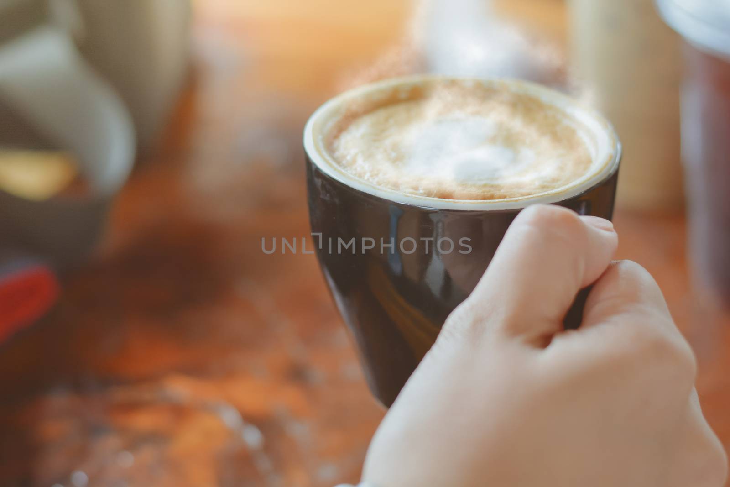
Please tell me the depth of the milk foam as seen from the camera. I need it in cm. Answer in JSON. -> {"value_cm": 29.7}
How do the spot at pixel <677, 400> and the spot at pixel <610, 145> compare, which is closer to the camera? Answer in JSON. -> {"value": "spot at pixel <677, 400>"}
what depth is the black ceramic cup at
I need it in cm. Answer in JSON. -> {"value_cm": 25.9}
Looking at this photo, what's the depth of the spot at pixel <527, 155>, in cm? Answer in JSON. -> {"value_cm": 29.3}
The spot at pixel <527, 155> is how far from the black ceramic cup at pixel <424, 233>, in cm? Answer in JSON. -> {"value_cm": 5.3}
